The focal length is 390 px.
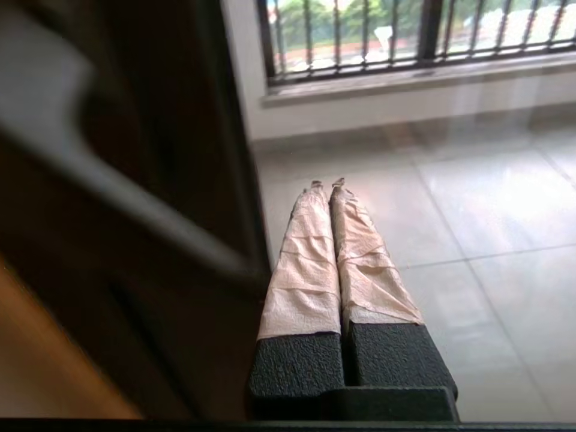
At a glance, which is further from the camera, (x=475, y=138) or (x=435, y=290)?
(x=475, y=138)

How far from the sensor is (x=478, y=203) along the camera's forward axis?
5.333 ft

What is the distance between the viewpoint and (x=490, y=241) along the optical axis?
1.475m

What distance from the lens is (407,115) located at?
1.851m

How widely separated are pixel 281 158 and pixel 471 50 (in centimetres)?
102.8

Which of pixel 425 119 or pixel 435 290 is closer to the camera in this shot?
pixel 435 290

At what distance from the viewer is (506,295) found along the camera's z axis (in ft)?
4.267

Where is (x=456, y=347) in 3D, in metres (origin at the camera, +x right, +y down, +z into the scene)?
(0.519, 0.404, 1.184)

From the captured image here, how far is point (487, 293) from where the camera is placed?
1313 mm

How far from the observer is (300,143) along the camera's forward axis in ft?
6.244

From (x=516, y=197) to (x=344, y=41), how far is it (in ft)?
3.305

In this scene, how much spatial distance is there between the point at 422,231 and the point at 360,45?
882 mm

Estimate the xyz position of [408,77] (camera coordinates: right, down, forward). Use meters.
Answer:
(0.563, -0.647, 1.818)

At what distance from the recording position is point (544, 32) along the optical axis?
1811 mm

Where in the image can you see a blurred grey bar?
(59, 144)

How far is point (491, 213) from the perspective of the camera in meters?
1.580

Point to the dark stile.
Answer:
(166,150)

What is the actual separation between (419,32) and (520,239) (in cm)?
99.9
